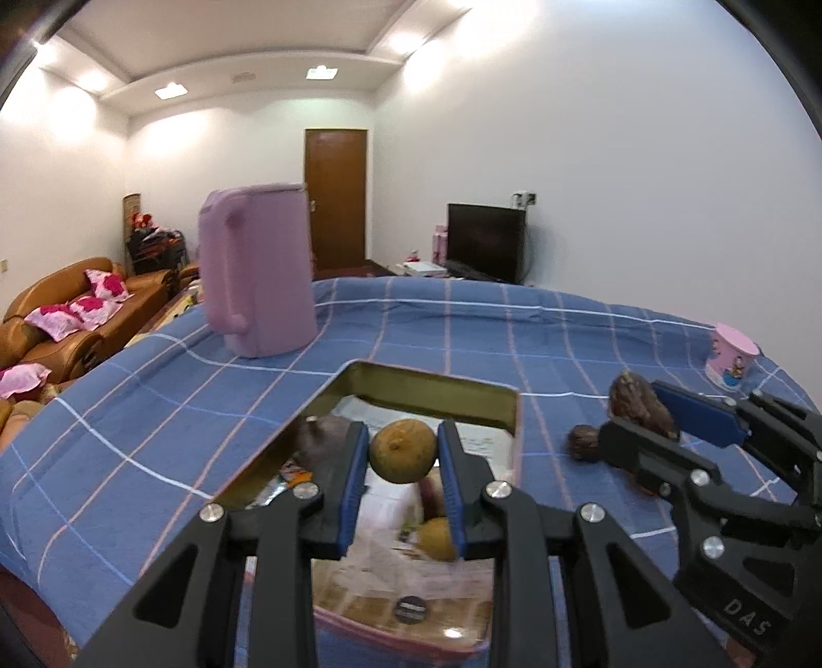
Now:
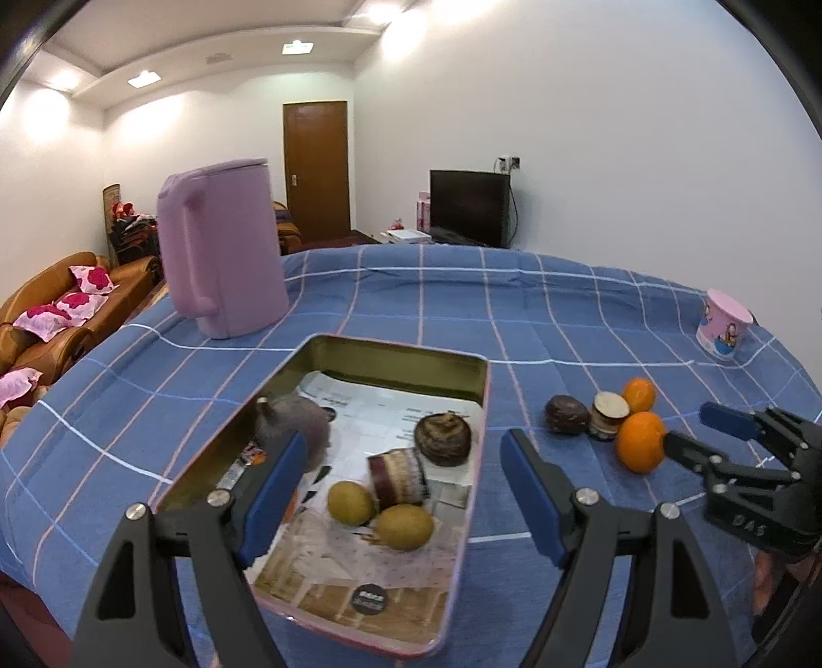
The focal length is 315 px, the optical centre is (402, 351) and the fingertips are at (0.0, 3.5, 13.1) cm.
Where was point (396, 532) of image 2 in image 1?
[440, 545]
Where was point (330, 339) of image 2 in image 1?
[366, 366]
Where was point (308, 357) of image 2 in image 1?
[346, 382]
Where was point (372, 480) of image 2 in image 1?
[412, 498]
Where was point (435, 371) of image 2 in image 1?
[467, 400]
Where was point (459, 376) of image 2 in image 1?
[489, 406]
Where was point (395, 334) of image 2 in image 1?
[424, 363]
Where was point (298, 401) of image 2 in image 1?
[340, 422]
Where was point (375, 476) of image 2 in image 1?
[420, 493]
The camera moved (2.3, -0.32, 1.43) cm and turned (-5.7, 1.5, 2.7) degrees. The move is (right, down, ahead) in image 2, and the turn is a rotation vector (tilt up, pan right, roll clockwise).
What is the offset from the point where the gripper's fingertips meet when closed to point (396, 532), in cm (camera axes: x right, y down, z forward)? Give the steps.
In image 1: (440, 545)
Lens distortion: too large to triangulate
Estimated depth ≈ 13.8 cm
Right of the camera ≈ -0.3 cm
Down from the camera ≈ 9.0 cm
From the fingertips = (right, down, depth) − fingertips = (-0.3, 9.0, 13.8) − (0.0, 3.5, 13.1) = (-0.3, 5.5, 0.7) cm
Between the fingers? no
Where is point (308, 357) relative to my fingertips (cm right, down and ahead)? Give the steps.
In image 1: (346, 382)
Lens distortion: small
Corrected for the turn = (346, 382) rotated by (5.7, -1.5, -2.7) degrees = (339, 353)
Shift in x = 339 − 308 = 31 px
Pixels from centre = 339 − 402 = -63 px
Depth = (focal length × move right − pixels from centre × move ahead) ÷ shift = (315 × 2.3 − (-63) × 1.43) ÷ 31 = (724.5 − (-90.09)) ÷ 31 = 814.59 ÷ 31 = 26.3 cm
Right of the camera ≈ -8.1 cm
Down from the camera ≈ 0.6 cm
From the fingertips = (right, down, depth) − fingertips = (-8.1, 0.6, 26.3) − (0.0, 3.5, 13.1) = (-8.1, -2.9, 13.2) cm
Between the fingers? no
